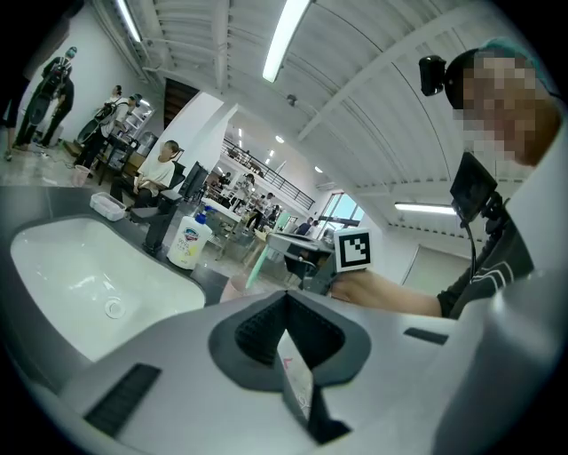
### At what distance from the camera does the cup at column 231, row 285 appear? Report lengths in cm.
25 cm

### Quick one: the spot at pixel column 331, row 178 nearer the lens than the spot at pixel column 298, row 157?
Yes

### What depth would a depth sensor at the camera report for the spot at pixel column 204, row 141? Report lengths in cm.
192 cm

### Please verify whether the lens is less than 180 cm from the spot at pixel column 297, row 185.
No

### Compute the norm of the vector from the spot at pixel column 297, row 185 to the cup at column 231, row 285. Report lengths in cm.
418 cm

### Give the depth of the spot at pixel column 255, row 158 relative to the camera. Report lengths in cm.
396 cm

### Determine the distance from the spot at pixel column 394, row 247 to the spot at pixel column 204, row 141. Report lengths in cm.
508 cm

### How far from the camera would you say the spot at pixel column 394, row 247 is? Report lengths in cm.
311 cm

